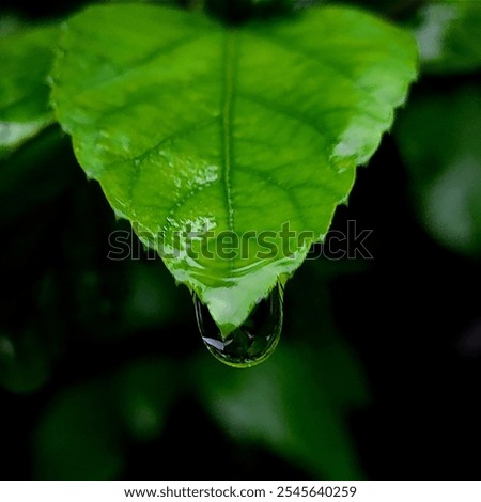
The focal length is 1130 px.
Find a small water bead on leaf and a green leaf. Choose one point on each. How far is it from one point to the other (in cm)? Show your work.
Small water bead on leaf: at (246, 334), depth ≈ 7.9 cm
Green leaf: at (229, 132), depth ≈ 7.6 cm
Difference in the image plane ≈ 1.4 cm
Depth difference = 7.9 - 7.6 = 0.3 cm
Distance = √(difference in the image plane² + depth difference²) = √(1.4² + 0.3²) = 1.4 cm
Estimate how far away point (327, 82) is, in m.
0.081
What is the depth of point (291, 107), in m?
0.079
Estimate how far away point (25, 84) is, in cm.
9.0
